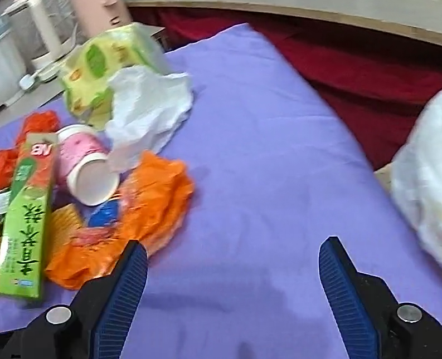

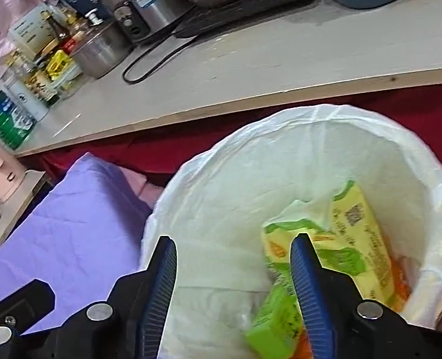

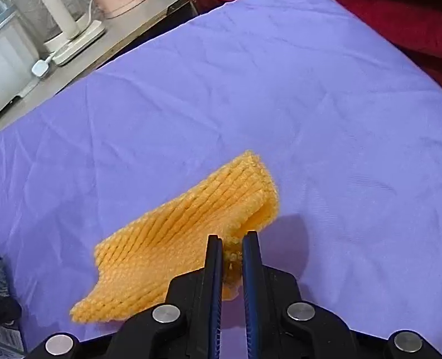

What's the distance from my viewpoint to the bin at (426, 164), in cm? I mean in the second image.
20.7 centimetres
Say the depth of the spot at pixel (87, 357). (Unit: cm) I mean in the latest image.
6.9 centimetres
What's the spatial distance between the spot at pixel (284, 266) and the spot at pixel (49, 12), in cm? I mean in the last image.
69.8 centimetres
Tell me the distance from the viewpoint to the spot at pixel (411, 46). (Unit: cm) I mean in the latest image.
41.0 centimetres
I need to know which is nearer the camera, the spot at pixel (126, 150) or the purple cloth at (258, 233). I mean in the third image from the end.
The purple cloth at (258, 233)
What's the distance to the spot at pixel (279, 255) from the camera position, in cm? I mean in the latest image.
18.5 centimetres
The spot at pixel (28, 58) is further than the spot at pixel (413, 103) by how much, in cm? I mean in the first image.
30.2 centimetres
